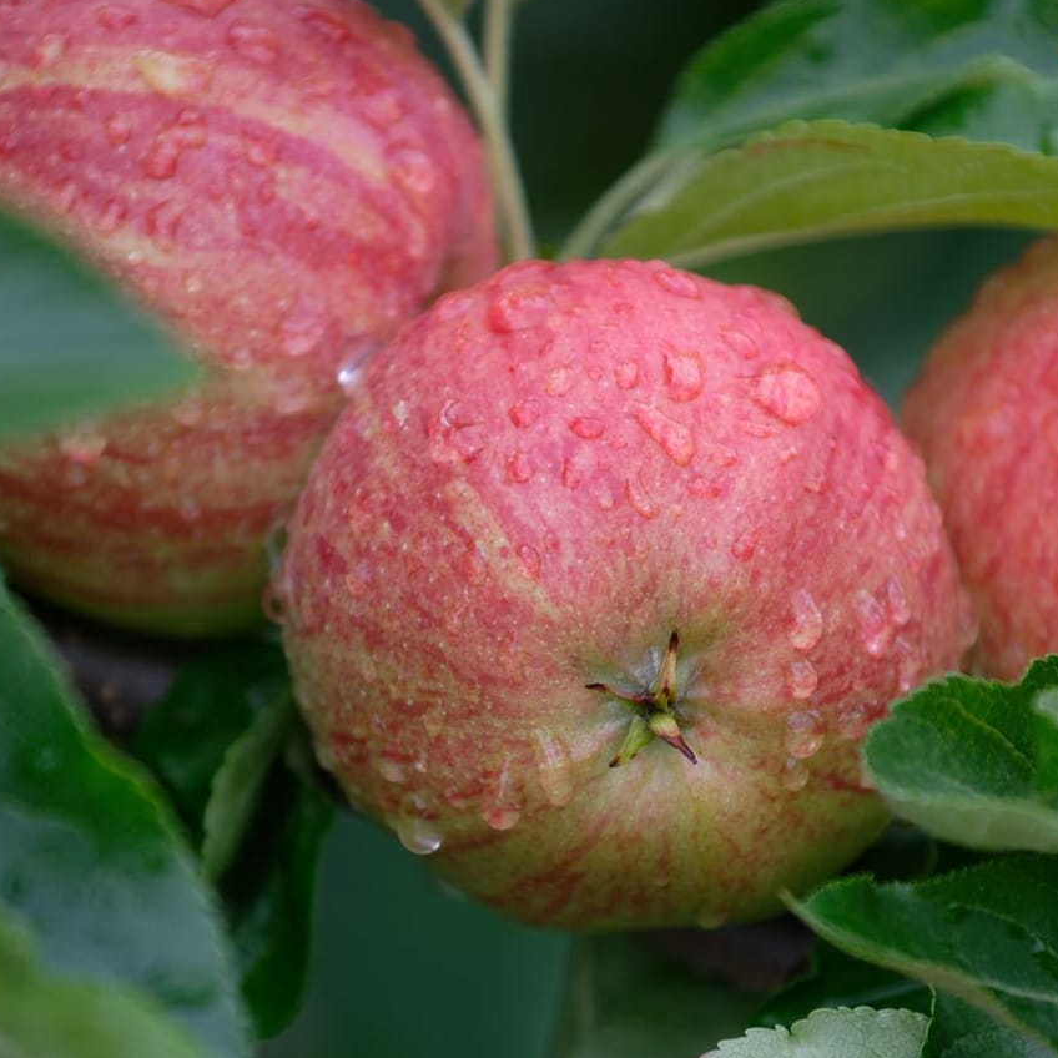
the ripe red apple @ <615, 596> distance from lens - 31.6 cm
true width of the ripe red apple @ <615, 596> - 6.7 cm
